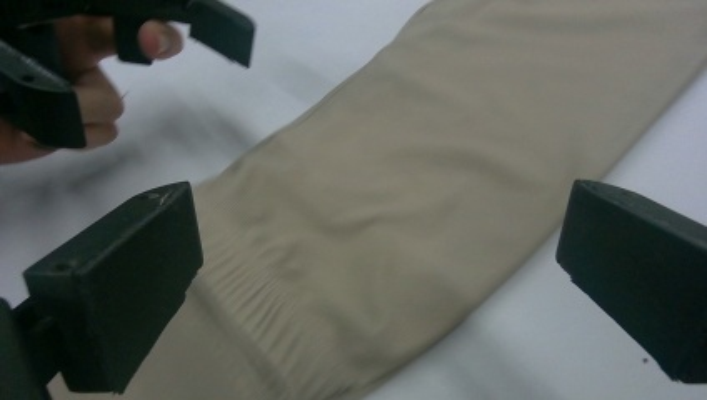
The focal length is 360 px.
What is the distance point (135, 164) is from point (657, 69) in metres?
0.335

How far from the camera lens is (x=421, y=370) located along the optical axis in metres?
0.138

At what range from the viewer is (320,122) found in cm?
23.8

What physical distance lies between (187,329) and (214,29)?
15.5 centimetres

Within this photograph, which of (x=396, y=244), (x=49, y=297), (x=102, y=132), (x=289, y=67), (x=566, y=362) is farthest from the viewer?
(x=289, y=67)

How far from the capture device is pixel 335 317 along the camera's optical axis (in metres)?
0.156

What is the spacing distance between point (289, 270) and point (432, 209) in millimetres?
76

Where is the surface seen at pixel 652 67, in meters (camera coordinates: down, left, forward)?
(-0.078, -0.176, 0.211)

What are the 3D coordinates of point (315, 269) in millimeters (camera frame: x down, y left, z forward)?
(33, 17, 172)

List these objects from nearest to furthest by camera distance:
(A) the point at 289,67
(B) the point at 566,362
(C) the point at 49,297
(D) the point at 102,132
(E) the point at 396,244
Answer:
(C) the point at 49,297 → (B) the point at 566,362 → (E) the point at 396,244 → (D) the point at 102,132 → (A) the point at 289,67

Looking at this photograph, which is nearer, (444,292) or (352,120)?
(444,292)

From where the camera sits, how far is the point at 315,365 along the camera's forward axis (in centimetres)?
14.6

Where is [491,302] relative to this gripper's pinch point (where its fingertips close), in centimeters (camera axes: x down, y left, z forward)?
(3.6, -4.8, 3.7)

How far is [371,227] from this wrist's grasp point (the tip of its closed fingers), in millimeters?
68

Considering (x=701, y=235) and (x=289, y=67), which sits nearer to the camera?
(x=701, y=235)

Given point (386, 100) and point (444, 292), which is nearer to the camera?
point (444, 292)

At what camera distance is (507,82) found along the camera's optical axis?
227 mm

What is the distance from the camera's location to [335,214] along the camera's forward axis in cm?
18.9

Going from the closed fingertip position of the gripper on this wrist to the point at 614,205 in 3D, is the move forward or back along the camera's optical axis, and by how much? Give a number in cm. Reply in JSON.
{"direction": "back", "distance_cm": 4.1}

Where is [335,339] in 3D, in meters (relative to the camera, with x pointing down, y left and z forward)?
(0.058, 0.007, 0.151)

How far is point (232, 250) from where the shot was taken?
188 millimetres

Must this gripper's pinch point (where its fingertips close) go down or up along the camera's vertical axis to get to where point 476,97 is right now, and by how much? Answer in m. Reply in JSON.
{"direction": "up", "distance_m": 0.070}

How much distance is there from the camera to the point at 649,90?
0.201 metres

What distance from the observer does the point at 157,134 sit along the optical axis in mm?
268

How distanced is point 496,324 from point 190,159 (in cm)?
20.7

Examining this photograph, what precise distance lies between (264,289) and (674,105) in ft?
0.767
